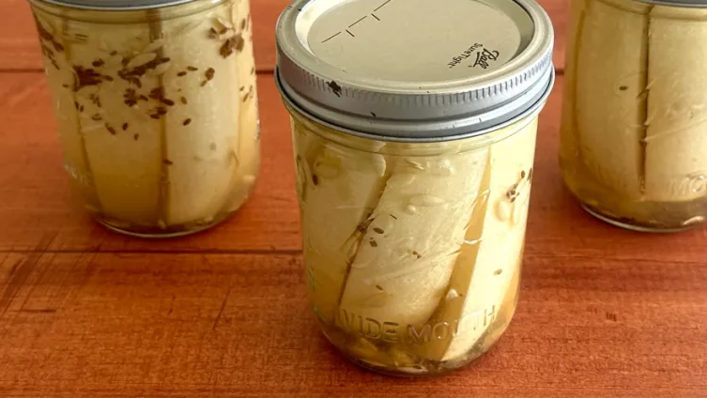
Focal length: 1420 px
Query: The pickle spear at (487, 251) from the jar lid at (414, 54), distance, in centimetres?
Result: 7.3
